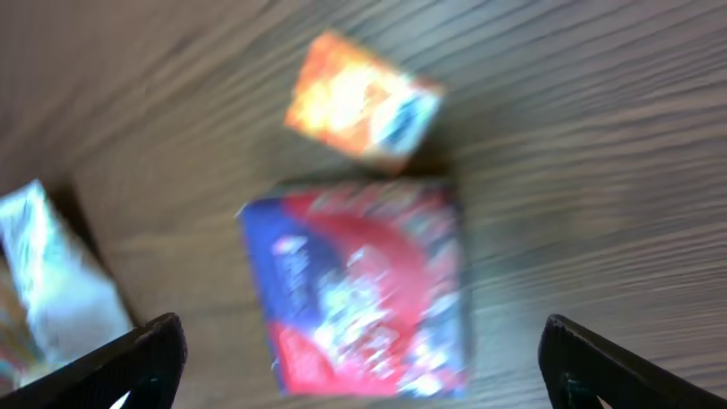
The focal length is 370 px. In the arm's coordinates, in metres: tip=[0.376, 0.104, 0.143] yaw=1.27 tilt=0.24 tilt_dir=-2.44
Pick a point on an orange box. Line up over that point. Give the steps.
Orange box: at (365, 107)
Where the gripper would land: (398, 218)
Offset right in the image ≈ -0.025 m
Offset up in the image ≈ 0.051 m
Image right, in the arm's axes = (cos(yaw), sin(yaw)) = (cos(1.27), sin(1.27)) = (0.296, 0.955)
Image up, in the arm's axes = (-sin(yaw), cos(yaw)) = (-0.955, 0.296)
Move = offset right × image right + offset up × image up = -0.025 × (0.296, 0.955) + 0.051 × (-0.955, 0.296) = (-0.056, -0.009) m
Goal = tip + move = (0.376, 0.104) + (-0.056, -0.009) = (0.320, 0.095) m
Distance to move = √((-0.056)² + (-0.009)²) = 0.057 m
Already lined up (within 0.02 m)? 0.057 ≥ 0.02, so no
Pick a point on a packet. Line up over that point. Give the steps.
Packet: at (352, 242)
Where the gripper would land: (398, 218)
Offset right in the image ≈ -0.024 m
Offset up in the image ≈ -0.015 m
Image right, in the arm's axes = (cos(yaw), sin(yaw)) = (cos(1.27), sin(1.27)) = (0.296, 0.955)
Image up, in the arm's axes = (-sin(yaw), cos(yaw)) = (-0.955, 0.296)
Move = offset right × image right + offset up × image up = -0.024 × (0.296, 0.955) + (-0.015) × (-0.955, 0.296) = (0.007, -0.027) m
Goal = tip + move = (0.376, 0.104) + (0.007, -0.027) = (0.383, 0.077) m
Distance to move = √(0.007² + (-0.027)²) = 0.028 m
Already lined up (within 0.02 m)? 0.028 ≥ 0.02, so no
